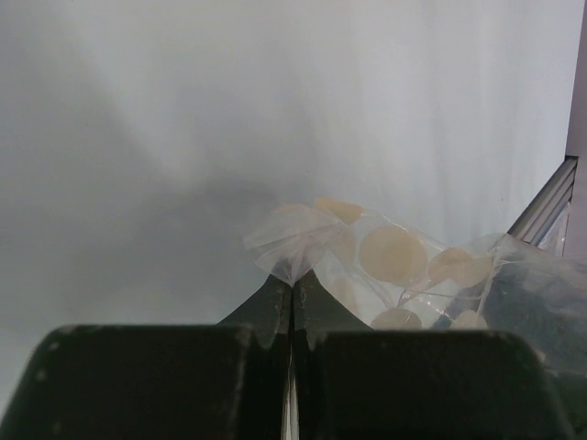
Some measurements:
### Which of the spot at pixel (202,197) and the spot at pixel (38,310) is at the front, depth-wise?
the spot at pixel (38,310)

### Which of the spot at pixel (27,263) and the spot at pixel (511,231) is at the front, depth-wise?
the spot at pixel (27,263)

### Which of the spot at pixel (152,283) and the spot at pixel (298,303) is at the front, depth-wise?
the spot at pixel (298,303)

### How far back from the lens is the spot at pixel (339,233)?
21 centimeters

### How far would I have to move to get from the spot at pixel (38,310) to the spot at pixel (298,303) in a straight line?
9 centimeters

